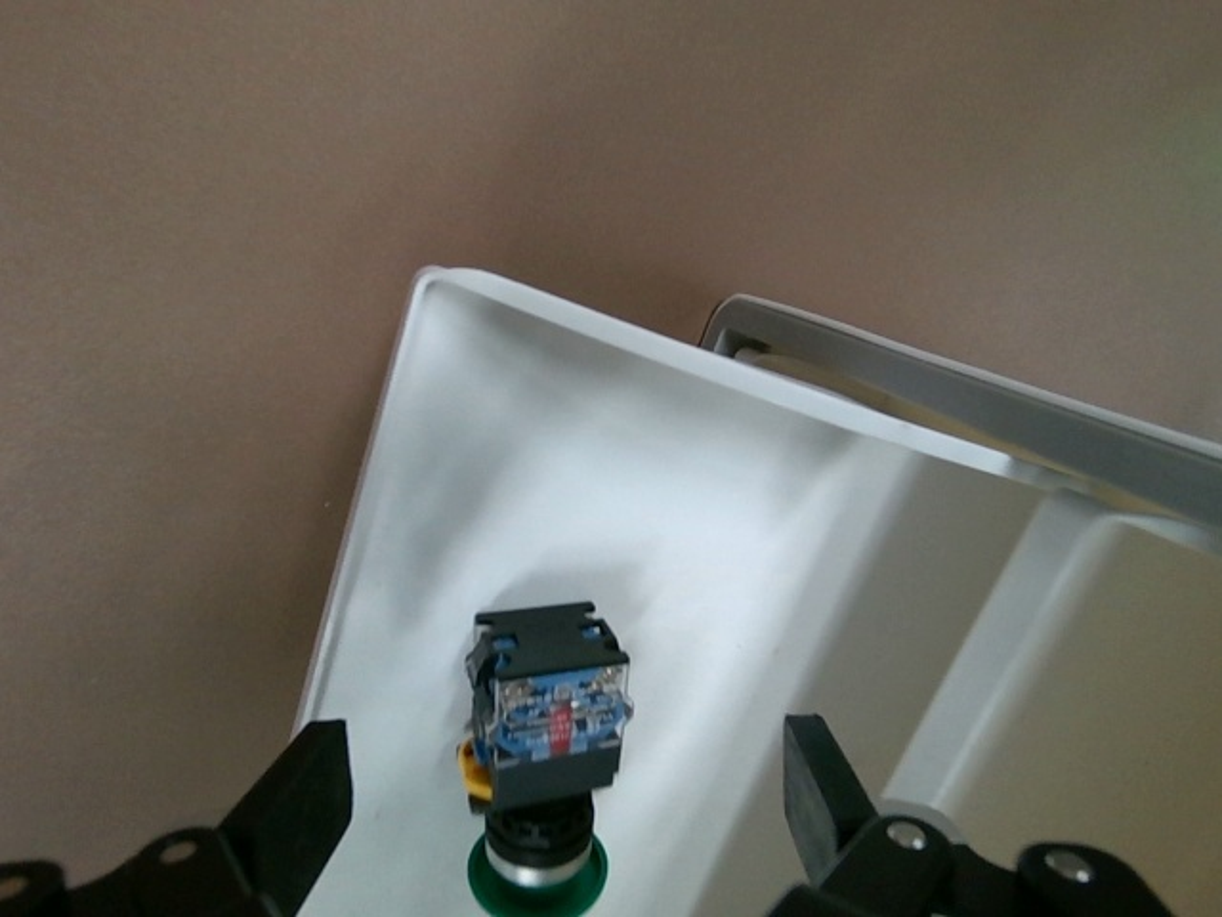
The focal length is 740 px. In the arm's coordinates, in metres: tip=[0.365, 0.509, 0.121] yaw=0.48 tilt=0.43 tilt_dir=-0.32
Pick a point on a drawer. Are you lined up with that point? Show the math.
Drawer: pixel (480, 440)
Going straight down, the gripper lands at: (542, 665)
Offset right in the picture ≈ -0.008 m
Offset up in the picture ≈ 0.052 m
Picture right, in the arm's axes = (cos(yaw), sin(yaw)) = (cos(0.48), sin(0.48)) = (0.887, 0.462)
Picture up, in the arm's axes = (-sin(yaw), cos(yaw)) = (-0.462, 0.887)
Move = offset right · picture right + offset up · picture up = -0.008 · (0.887, 0.462) + 0.052 · (-0.462, 0.887) = (-0.031, 0.042) m
Target = tip + move = (0.365, 0.509) + (-0.031, 0.042) = (0.334, 0.551) m
Length of the move = √((-0.031)² + 0.042²) = 0.052 m
Lined up (within 0.02 m)? 0.052 ≥ 0.02, so no
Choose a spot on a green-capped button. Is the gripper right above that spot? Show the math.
Green-capped button: pixel (550, 717)
Going straight down, the gripper lands at: (542, 665)
Offset right in the picture ≈ 0.000 m
Offset up in the picture ≈ -0.013 m
Picture right, in the arm's axes = (cos(yaw), sin(yaw)) = (cos(0.48), sin(0.48)) = (0.887, 0.462)
Picture up, in the arm's axes = (-sin(yaw), cos(yaw)) = (-0.462, 0.887)
Move = offset right · picture right + offset up · picture up = 0.000 · (0.887, 0.462) + (-0.013) · (-0.462, 0.887) = (0.006, -0.012) m
Target = tip + move = (0.365, 0.509) + (0.006, -0.012) = (0.371, 0.497) m
Length of the move = √(0.006² + (-0.012)²) = 0.013 m
Lined up (within 0.02 m)? 0.013 < 0.02, so yes
